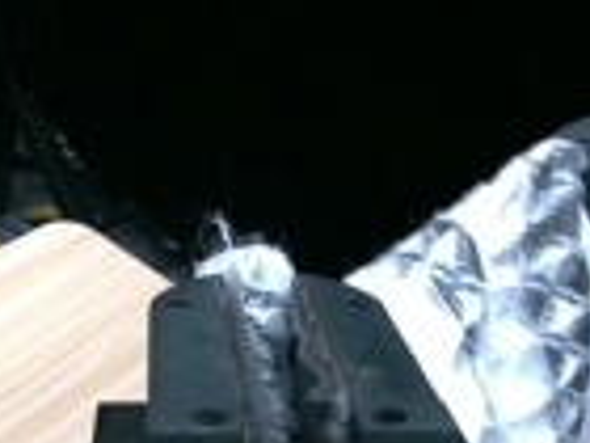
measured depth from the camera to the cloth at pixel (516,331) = 6.5 in
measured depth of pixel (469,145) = 45.4 in
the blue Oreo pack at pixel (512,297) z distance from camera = no blue Oreo pack visible
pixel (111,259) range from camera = 24.5 in
